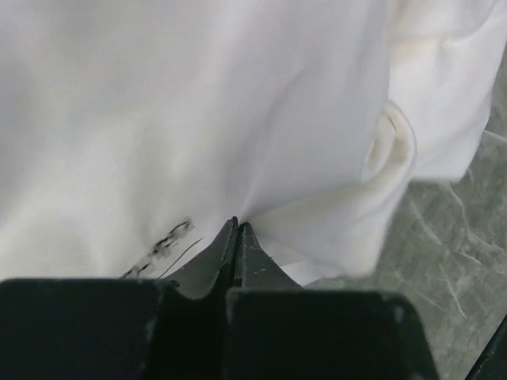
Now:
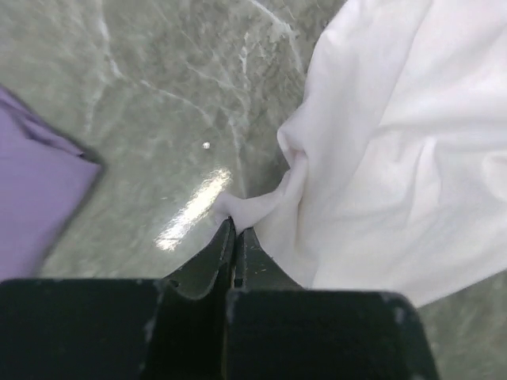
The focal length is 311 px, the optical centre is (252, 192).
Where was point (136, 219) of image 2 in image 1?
out of view
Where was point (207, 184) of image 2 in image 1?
out of view
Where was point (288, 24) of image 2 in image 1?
out of view
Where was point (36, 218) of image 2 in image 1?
out of view
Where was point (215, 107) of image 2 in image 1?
out of view
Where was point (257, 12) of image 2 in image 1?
out of view
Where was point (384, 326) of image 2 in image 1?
on the gripper
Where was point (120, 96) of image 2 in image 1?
out of view
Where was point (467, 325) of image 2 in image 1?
out of view
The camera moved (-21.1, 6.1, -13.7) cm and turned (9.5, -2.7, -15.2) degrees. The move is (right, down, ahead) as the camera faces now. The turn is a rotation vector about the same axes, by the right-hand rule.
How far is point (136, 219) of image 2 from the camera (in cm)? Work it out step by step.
Match in image 1: out of view, so can't triangulate
Estimated depth ≈ 31.9 cm
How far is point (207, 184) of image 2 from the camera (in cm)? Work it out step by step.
Match in image 1: out of view, so can't triangulate
Estimated depth ≈ 32.0 cm
